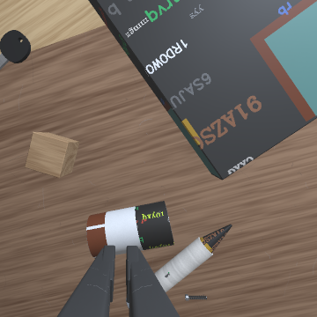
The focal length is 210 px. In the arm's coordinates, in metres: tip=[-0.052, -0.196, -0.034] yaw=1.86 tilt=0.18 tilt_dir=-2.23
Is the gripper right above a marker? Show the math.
Marker: pixel (189, 259)
Where the gripper would land: (122, 249)
Offset right in the picture ≈ 0.051 m
Offset up in the picture ≈ -0.013 m
Picture right, in the arm's axes = (cos(yaw), sin(yaw)) = (cos(1.86), sin(1.86)) = (-0.285, 0.958)
Picture up, in the arm's axes = (-sin(yaw), cos(yaw)) = (-0.958, -0.285)
Move = offset right · picture right + offset up · picture up = 0.051 · (-0.285, 0.958) + (-0.013) · (-0.958, -0.285) = (-0.002, 0.053) m
Target = tip + move = (-0.052, -0.196) + (-0.002, 0.053) = (-0.054, -0.143) m
Length of the move = √((-0.002)² + 0.053²) = 0.053 m
Lined up (within 0.02 m)? 0.053 ≥ 0.02, so no
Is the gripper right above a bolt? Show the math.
Bolt: pixel (194, 297)
Where the gripper would land: (122, 249)
Offset right in the picture ≈ 0.061 m
Offset up in the picture ≈ -0.055 m
Picture right, in the arm's axes = (cos(yaw), sin(yaw)) = (cos(1.86), sin(1.86)) = (-0.285, 0.958)
Picture up, in the arm's axes = (-sin(yaw), cos(yaw)) = (-0.958, -0.285)
Move = offset right · picture right + offset up · picture up = 0.061 · (-0.285, 0.958) + (-0.055) · (-0.958, -0.285) = (0.035, 0.074) m
Target = tip + move = (-0.052, -0.196) + (0.035, 0.074) = (-0.017, -0.122) m
Length of the move = √(0.035² + 0.074²) = 0.082 m
Lined up (within 0.02 m)? 0.082 ≥ 0.02, so no
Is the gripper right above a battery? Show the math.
Battery: pixel (129, 228)
Where the gripper would land: (122, 249)
Offset right in the picture ≈ 0.005 m
Offset up in the picture ≈ 0.015 m
Picture right, in the arm's axes = (cos(yaw), sin(yaw)) = (cos(1.86), sin(1.86)) = (-0.285, 0.958)
Picture up, in the arm's axes = (-sin(yaw), cos(yaw)) = (-0.958, -0.285)
Move = offset right · picture right + offset up · picture up = 0.005 · (-0.285, 0.958) + 0.015 · (-0.958, -0.285) = (-0.016, 0.001) m
Target = tip + move = (-0.052, -0.196) + (-0.016, 0.001) = (-0.068, -0.195) m
Length of the move = √((-0.016)² + 0.001²) = 0.016 m
Lined up (within 0.02 m)? 0.016 < 0.02, so yes
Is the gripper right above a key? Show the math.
Key: pixel (9, 53)
Where the gripper would land: (122, 249)
Offset right in the picture ≈ -0.101 m
Offset up in the picture ≈ 0.146 m
Picture right, in the arm's axes = (cos(yaw), sin(yaw)) = (cos(1.86), sin(1.86)) = (-0.285, 0.958)
Picture up, in the arm's axes = (-sin(yaw), cos(yaw)) = (-0.958, -0.285)
Move = offset right · picture right + offset up · picture up = -0.101 · (-0.285, 0.958) + 0.146 · (-0.958, -0.285) = (-0.111, -0.138) m
Target = tip + move = (-0.052, -0.196) + (-0.111, -0.138) = (-0.163, -0.334) m
Length of the move = √((-0.111)² + (-0.138)²) = 0.177 m
Lined up (within 0.02 m)? 0.177 ≥ 0.02, so no
